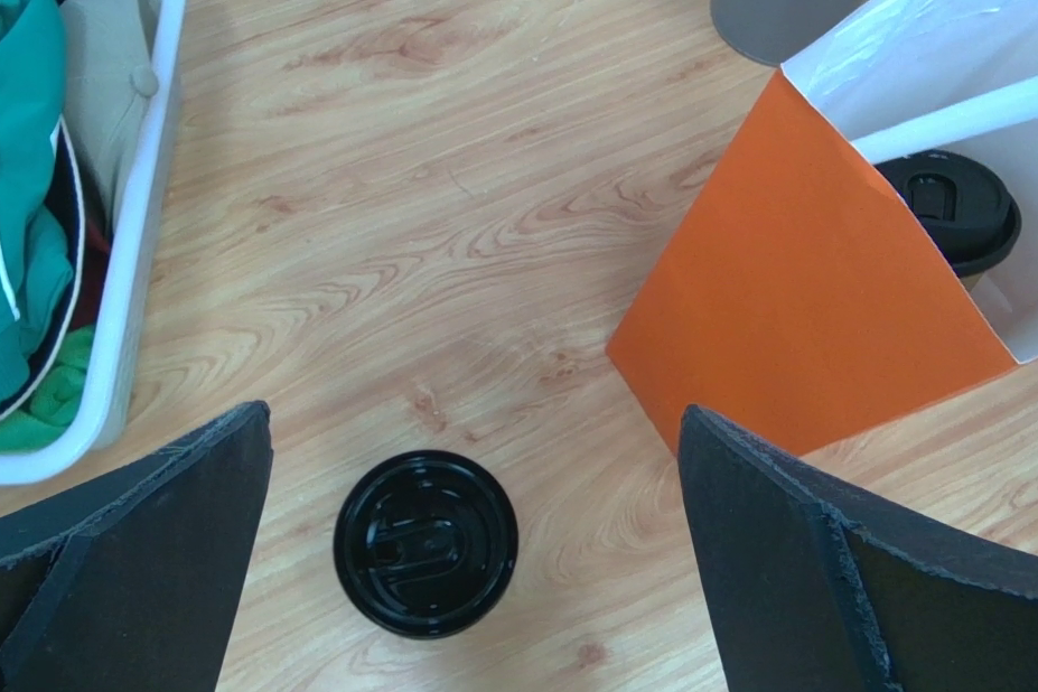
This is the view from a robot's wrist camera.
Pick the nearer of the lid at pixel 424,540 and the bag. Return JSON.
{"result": "bag"}

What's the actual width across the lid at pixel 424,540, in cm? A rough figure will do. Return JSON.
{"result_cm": 9}

